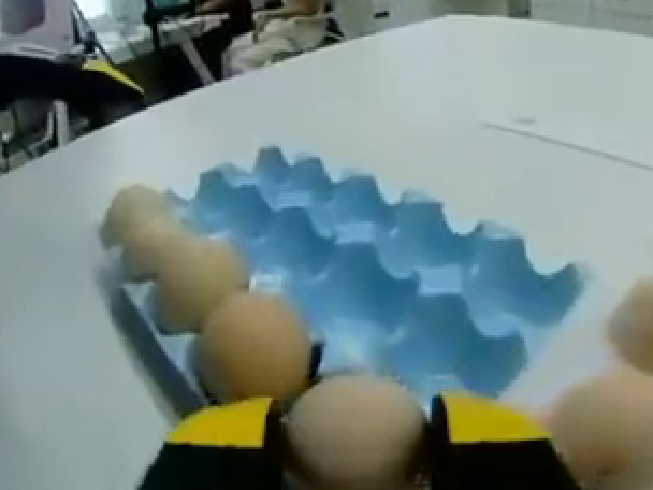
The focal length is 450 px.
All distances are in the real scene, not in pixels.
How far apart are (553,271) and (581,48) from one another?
1.938 feet

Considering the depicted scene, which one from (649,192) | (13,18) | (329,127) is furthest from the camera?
(13,18)

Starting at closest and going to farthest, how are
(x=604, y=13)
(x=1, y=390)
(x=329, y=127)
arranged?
(x=1, y=390), (x=329, y=127), (x=604, y=13)

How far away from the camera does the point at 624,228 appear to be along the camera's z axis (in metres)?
0.225

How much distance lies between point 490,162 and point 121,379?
0.930 ft

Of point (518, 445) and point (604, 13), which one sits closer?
point (518, 445)

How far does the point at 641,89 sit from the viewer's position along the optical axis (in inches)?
16.07

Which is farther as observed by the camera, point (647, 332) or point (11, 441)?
point (11, 441)

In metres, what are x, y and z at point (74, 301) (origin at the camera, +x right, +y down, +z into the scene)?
(-0.160, 0.040, 0.253)

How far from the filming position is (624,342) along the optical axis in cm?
12.7

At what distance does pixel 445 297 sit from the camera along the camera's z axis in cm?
16.6

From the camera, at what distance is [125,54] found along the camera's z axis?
1740mm

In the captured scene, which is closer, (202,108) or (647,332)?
(647,332)

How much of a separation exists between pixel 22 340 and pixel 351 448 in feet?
0.753

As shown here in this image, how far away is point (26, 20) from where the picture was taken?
0.602 m

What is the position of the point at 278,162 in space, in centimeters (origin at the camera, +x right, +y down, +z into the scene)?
(-3.4, -5.8, 31.3)

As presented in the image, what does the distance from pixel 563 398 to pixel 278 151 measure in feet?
0.834

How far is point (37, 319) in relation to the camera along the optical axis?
0.799 feet

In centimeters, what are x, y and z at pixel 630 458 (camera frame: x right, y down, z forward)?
(7.8, 6.0, 8.9)

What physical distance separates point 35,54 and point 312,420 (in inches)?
12.25

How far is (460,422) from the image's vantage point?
91 millimetres

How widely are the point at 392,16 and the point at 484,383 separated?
3425 mm

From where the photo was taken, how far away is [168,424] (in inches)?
6.88
